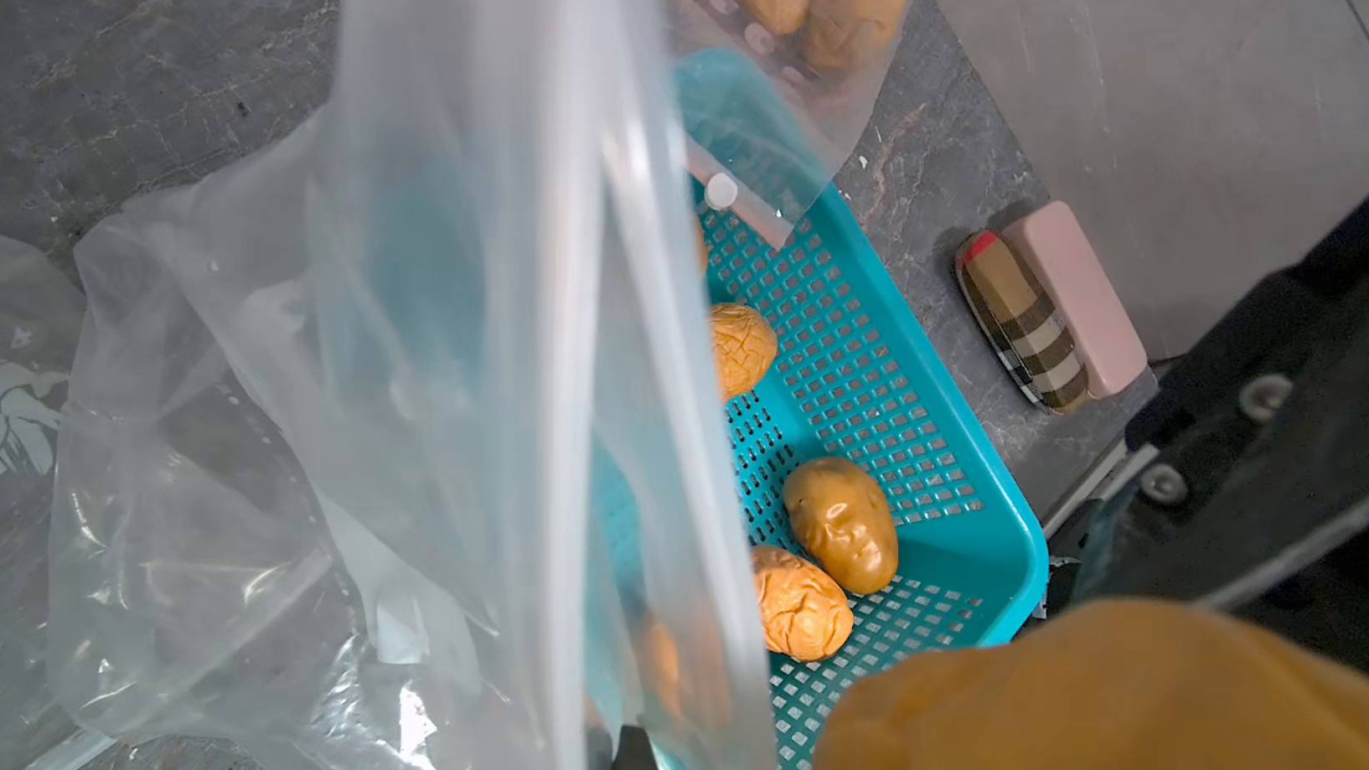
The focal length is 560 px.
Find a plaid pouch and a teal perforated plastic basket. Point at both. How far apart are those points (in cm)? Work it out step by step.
Plaid pouch: pixel (1014, 310), depth ≈ 45.5 cm
Teal perforated plastic basket: pixel (858, 394), depth ≈ 36.3 cm
Difference in the image plane ≈ 18.2 cm
Depth difference = 45.5 - 36.3 = 9.2 cm
Distance = sqrt(difference in the image plane^2 + depth difference^2) = sqrt(18.2^2 + 9.2^2) = 20.4 cm
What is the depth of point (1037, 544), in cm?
32.5
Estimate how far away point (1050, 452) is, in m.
0.488
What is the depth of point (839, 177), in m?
0.470
